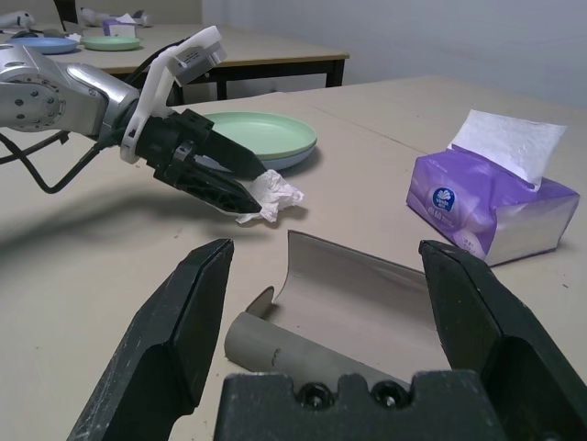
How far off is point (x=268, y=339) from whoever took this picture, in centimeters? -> around 20.6 centimeters
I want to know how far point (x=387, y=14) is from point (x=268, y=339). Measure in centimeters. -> around 171.5 centimeters
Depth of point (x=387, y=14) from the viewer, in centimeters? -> around 156.1 centimeters
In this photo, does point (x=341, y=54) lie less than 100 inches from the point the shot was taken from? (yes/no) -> yes
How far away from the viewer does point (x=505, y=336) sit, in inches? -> around 3.0 inches
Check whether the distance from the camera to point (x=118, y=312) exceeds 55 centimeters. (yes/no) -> no
